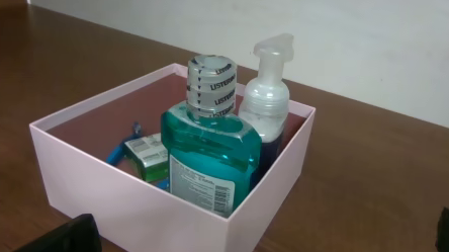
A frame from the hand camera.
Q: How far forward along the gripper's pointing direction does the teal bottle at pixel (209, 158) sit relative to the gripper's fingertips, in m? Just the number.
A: 0.12
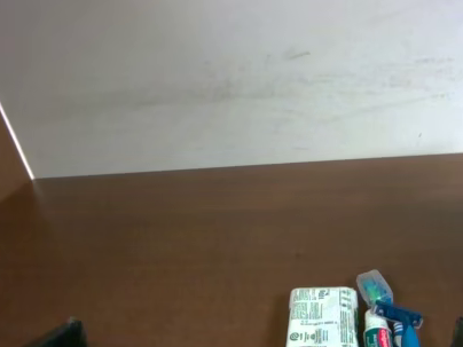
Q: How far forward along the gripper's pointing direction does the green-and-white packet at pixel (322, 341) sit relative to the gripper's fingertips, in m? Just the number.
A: 0.12
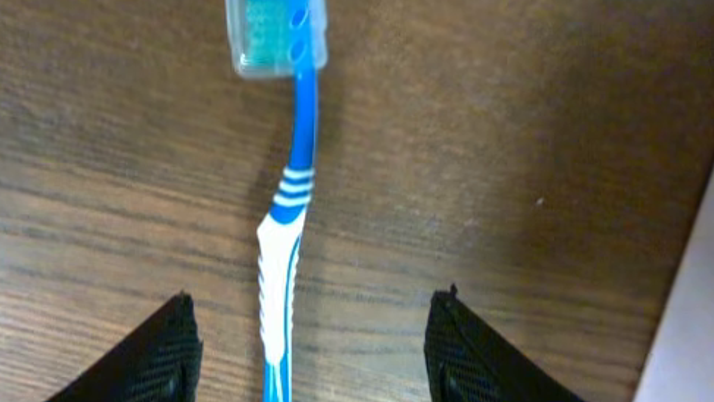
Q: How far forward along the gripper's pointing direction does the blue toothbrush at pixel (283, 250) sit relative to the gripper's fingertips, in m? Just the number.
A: 0.03
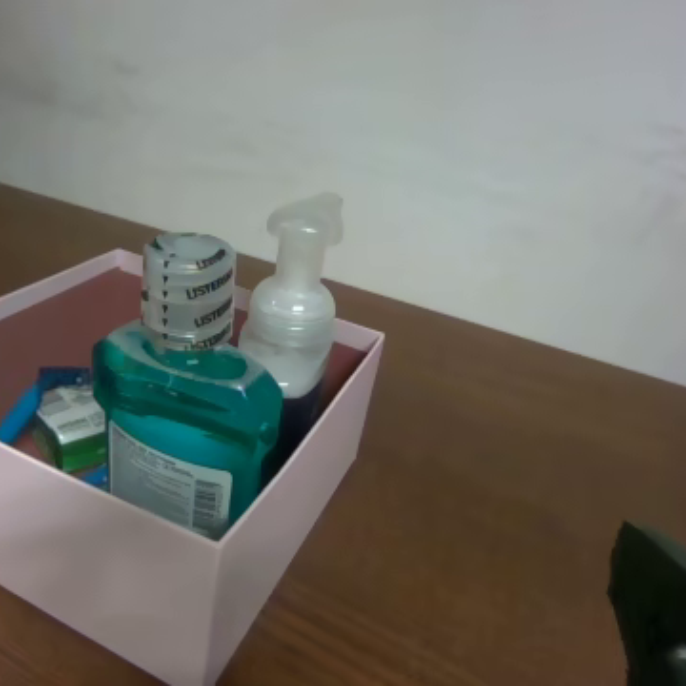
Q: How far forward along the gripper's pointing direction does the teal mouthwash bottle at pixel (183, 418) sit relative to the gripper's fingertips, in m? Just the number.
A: 0.12
